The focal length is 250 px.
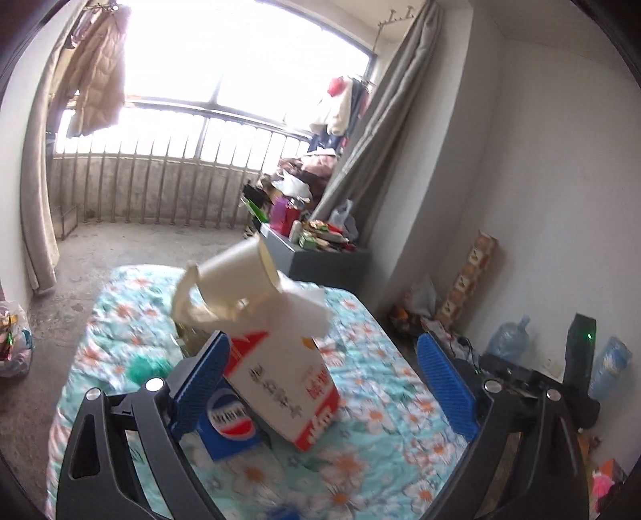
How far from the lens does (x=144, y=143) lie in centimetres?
142.1

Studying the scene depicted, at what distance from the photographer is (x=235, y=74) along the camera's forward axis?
1627 mm

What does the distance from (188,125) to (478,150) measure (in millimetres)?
2239

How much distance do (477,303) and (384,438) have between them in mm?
1590

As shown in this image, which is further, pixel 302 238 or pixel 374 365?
pixel 302 238

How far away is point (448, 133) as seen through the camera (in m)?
1.106

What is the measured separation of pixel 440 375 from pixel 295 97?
8.737 ft

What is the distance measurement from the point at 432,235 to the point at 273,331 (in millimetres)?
1482

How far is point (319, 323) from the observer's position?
0.280 m

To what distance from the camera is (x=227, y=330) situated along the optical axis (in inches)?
9.27

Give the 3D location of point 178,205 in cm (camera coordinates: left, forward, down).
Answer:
(125.0, 186.2, -56.6)

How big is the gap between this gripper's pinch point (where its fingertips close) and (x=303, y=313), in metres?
0.152

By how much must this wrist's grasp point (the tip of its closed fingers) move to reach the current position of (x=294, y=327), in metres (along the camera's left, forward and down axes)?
(0.030, 0.150, 0.033)

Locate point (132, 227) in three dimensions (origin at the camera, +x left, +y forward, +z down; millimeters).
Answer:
(1584, 1601, -354)

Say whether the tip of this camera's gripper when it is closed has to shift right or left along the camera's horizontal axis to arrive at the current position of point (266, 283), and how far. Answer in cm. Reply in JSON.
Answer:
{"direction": "left", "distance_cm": 5.4}

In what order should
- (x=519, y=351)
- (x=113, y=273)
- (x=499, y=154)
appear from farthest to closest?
(x=499, y=154) → (x=519, y=351) → (x=113, y=273)

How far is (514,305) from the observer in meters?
1.277

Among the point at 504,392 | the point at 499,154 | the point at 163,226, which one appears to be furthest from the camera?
the point at 163,226

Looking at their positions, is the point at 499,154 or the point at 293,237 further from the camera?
the point at 499,154

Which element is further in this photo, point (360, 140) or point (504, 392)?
point (360, 140)

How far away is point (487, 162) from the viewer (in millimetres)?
1387

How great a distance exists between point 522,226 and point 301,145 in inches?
79.74

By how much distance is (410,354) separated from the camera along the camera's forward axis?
1.298 m

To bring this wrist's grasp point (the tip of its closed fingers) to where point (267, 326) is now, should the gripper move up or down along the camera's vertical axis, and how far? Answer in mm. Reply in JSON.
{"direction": "down", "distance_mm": 27}

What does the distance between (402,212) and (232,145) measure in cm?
152.7

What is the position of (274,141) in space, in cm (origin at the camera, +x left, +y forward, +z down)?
(42.9, 202.5, -117.7)

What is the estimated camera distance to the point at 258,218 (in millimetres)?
1535
